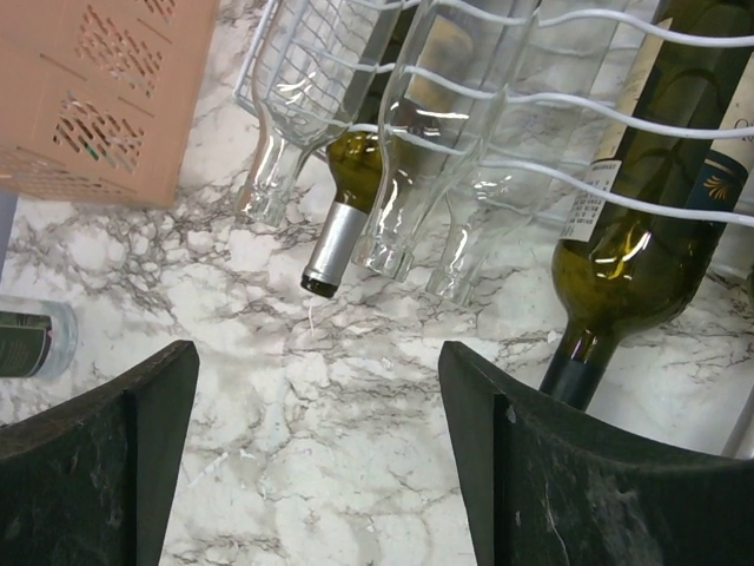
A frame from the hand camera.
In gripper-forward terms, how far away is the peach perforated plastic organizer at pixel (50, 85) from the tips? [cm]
32.5 centimetres.
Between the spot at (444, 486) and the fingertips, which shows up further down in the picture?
The spot at (444, 486).
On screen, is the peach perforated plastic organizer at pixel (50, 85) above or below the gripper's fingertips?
Above.
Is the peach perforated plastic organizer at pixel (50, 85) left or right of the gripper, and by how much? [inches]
Left: 9.4 inches.
